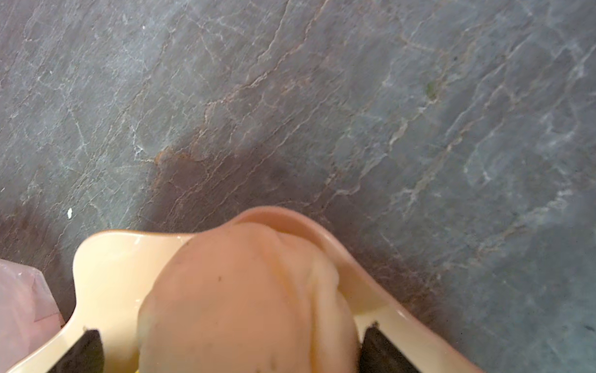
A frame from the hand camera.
The spot at (158,217) sits 21.1 cm from the camera.
The estimated distance from the spot at (196,101) to the spot at (516,278) is 18.6 cm.
From the spot at (362,65) to the spot at (158,217) it is 15.2 cm.
Of the spot at (196,101) and the spot at (349,220), the more distant from the viewpoint is the spot at (196,101).
The spot at (516,278) has a depth from the camera of 16.2 cm.
From the viewpoint of this photo, the spot at (362,65) is 18.7 cm away.
When the spot at (474,224) and the spot at (71,0) are compared by camera distance, the farther is the spot at (71,0).
